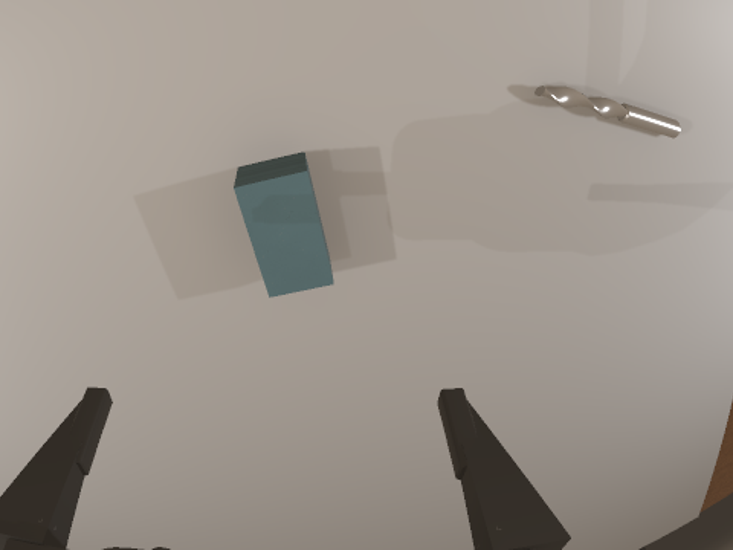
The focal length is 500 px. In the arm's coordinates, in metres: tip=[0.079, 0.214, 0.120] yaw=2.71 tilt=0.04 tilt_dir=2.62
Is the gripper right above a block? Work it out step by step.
Block: at (284, 223)
Where the gripper would land: (274, 221)
Gap right in the picture: about 0.005 m
Gap up in the picture: about -0.002 m
Picture right, in the arm's axes = (cos(yaw), sin(yaw)) = (cos(2.71), sin(2.71)) = (-0.908, 0.418)
Picture up, in the arm's axes = (-sin(yaw), cos(yaw)) = (-0.418, -0.908)
Move = gap right * picture right + gap up * picture up = 0.005 * (-0.908, 0.418) + (-0.002) * (-0.418, -0.908) = (-0.004, 0.004) m
New position = tip + move = (0.079, 0.214) + (-0.004, 0.004) = (0.075, 0.218) m
Length of the move = sqrt((-0.004)^2 + 0.004^2) = 0.006 m
Lined up (within 0.02 m)? 0.006 < 0.02, so yes
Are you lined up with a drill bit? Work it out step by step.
Drill bit: at (611, 110)
Where the gripper would land: (274, 221)
Gap right in the picture: about 0.179 m
Gap up in the picture: about 0.058 m
Picture right, in the arm's axes = (cos(yaw), sin(yaw)) = (cos(2.71), sin(2.71)) = (-0.908, 0.418)
Picture up, in the arm's axes = (-sin(yaw), cos(yaw)) = (-0.418, -0.908)
Move = gap right * picture right + gap up * picture up = 0.179 * (-0.908, 0.418) + 0.058 * (-0.418, -0.908) = (-0.187, 0.022) m
New position = tip + move = (0.079, 0.214) + (-0.187, 0.022) = (-0.108, 0.236) m
Length of the move = sqrt((-0.187)^2 + 0.022^2) = 0.188 m
Lined up (within 0.02 m)? 0.188 >= 0.02, so no
